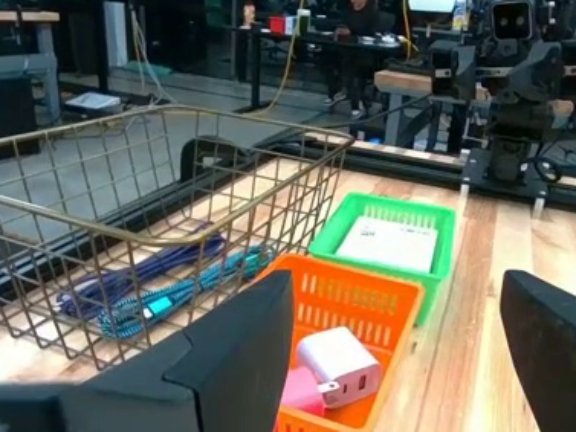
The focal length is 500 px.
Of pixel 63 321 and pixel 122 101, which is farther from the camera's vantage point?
pixel 122 101

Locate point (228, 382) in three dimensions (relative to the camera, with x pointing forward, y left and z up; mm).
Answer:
(68, 8, -22)

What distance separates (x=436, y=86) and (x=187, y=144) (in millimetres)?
373

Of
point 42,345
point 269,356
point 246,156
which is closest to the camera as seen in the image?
point 269,356

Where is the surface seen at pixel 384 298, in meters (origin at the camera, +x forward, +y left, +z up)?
(0.368, -0.073, -0.062)

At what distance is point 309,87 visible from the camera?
4537mm

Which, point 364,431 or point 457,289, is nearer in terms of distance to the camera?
point 364,431

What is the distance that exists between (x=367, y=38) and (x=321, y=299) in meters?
3.845

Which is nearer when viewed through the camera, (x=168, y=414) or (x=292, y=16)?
(x=168, y=414)

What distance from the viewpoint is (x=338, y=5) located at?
4.158 metres

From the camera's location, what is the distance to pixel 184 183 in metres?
0.633

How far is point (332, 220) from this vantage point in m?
0.455

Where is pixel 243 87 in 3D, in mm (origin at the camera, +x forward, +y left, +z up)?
(4818, 406, 1230)

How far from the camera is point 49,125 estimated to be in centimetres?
374.9

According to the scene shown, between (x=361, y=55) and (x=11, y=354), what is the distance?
392.5 centimetres

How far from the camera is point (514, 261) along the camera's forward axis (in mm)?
515

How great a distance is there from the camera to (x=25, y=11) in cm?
347.9

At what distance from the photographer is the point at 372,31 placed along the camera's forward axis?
12.914ft

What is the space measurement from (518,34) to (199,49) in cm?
470.2

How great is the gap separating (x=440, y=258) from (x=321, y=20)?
4123 mm

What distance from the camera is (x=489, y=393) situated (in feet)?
1.088

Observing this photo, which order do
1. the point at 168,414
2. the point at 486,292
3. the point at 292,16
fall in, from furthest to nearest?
the point at 292,16
the point at 486,292
the point at 168,414

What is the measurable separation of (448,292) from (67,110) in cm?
409.2
